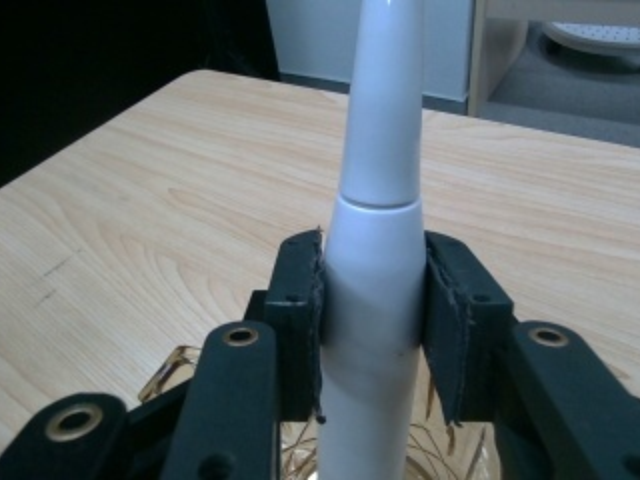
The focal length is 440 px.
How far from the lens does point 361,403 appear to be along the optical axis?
0.316 feet

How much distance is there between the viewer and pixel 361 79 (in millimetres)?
81

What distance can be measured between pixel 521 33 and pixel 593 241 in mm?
1606

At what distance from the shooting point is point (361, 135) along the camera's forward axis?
0.270 ft

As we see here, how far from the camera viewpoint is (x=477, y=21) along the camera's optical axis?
117.5 centimetres

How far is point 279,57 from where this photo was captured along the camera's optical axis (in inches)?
62.86

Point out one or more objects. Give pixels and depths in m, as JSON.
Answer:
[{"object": "white toothbrush", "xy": [375, 201], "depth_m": 0.083}]

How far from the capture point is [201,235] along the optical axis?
30.9 cm

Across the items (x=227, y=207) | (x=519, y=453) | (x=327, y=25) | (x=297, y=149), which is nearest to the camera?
(x=519, y=453)

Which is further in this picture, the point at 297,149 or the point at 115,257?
the point at 297,149

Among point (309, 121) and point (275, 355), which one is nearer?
point (275, 355)

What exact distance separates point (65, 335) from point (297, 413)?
0.799 ft

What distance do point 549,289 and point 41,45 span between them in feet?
3.941

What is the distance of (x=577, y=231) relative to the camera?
25.7 centimetres

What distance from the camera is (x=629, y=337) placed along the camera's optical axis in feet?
0.679

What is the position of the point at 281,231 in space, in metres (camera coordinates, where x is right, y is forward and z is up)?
(-0.026, 0.300, 0.006)

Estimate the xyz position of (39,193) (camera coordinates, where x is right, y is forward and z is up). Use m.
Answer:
(-0.243, 0.381, 0.041)

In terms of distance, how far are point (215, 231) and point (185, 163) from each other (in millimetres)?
100
